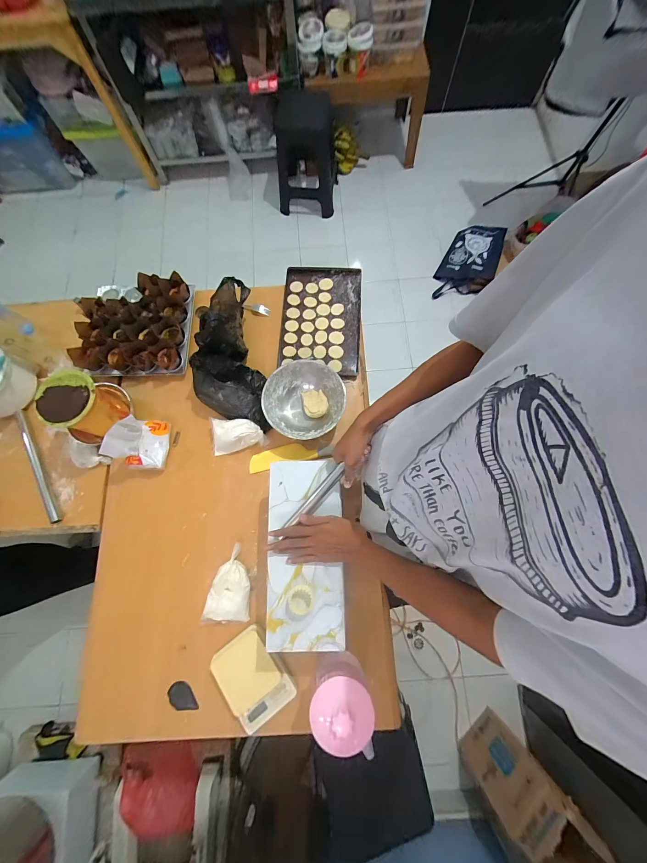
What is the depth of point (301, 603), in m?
0.569
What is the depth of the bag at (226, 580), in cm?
72.3
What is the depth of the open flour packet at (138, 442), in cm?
75.7
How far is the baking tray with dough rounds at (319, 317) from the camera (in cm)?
90.4
